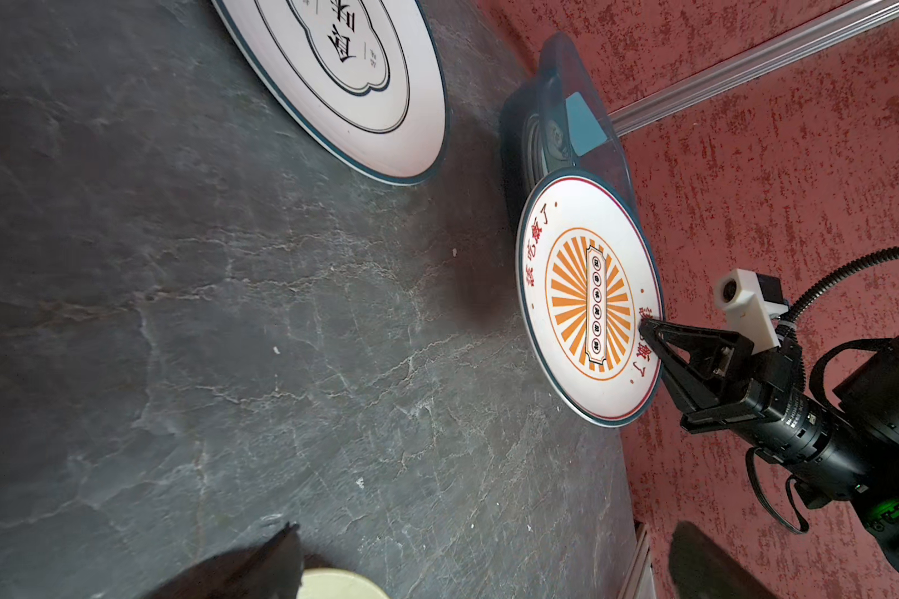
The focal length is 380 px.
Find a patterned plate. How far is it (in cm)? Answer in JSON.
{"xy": [588, 286], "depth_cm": 29.0}
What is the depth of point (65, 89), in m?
0.129
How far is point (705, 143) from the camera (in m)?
0.676
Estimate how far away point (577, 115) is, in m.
0.509
